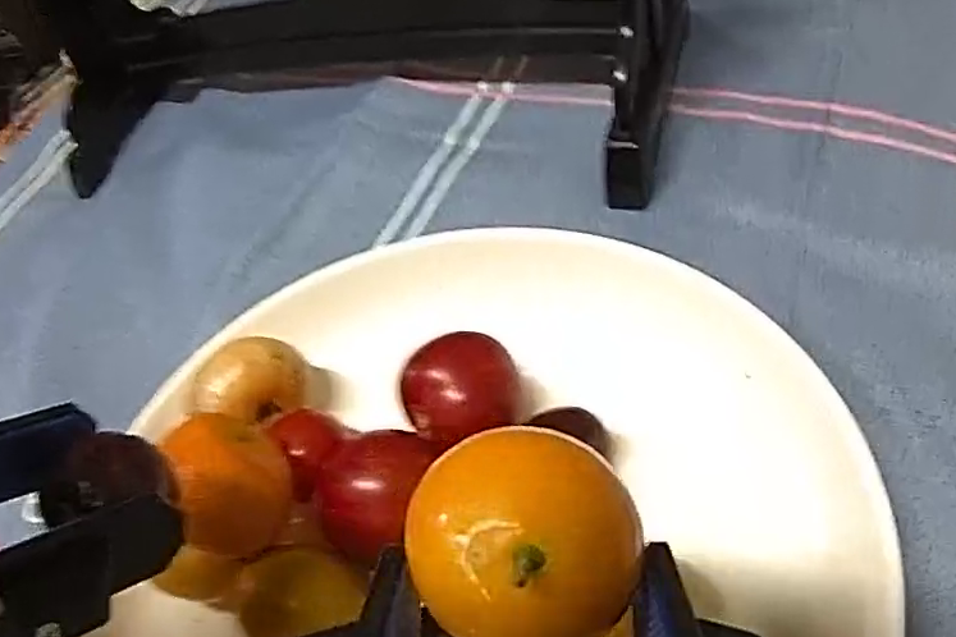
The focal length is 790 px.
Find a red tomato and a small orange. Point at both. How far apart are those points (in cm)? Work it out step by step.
Red tomato: at (460, 390), depth ≈ 23.4 cm
Small orange: at (232, 477), depth ≈ 20.4 cm
Offset in the image plane ≈ 6.5 cm
Depth offset = 23.4 − 20.4 = 3.0 cm
Total distance = √(offset in the image plane² + depth offset²) = √(6.5² + 3.0²) = 7.2 cm
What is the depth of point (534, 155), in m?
0.353
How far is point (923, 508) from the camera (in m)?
0.214
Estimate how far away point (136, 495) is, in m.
0.137
